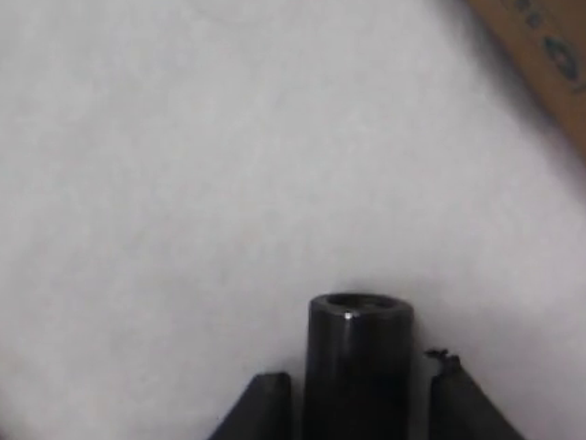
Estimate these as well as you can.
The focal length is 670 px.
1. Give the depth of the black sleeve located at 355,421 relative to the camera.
Maybe 10.9 cm.
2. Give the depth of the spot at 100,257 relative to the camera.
Maybe 13.1 cm.
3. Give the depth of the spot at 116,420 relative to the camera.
Maybe 13.3 cm.
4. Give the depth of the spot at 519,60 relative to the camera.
Maybe 11.4 cm.
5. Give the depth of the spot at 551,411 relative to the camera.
Maybe 12.8 cm.
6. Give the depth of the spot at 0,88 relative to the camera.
Maybe 13.0 cm.
